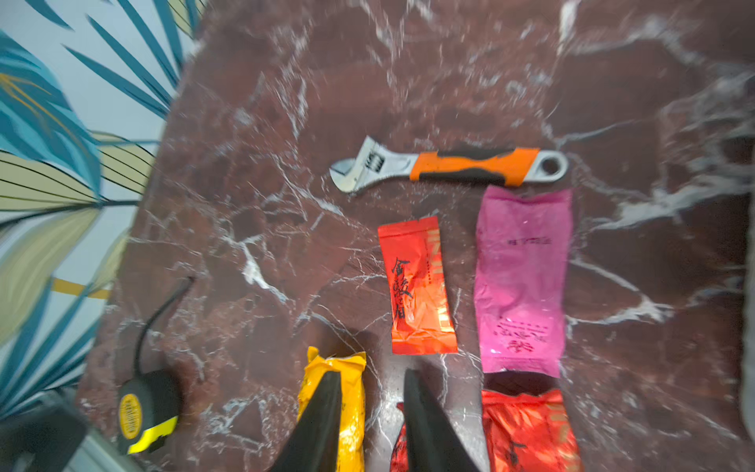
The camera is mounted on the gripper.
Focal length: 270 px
Question: To lose sight of the magenta bag at <523, 228> as quickly as possible by panning, which way should the camera go, left or right? Format: JSON
Answer: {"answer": "left"}

Question: Is the magenta bag at <523, 228> closest to the left or right edge of the photo? Format: JSON
Answer: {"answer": "right"}

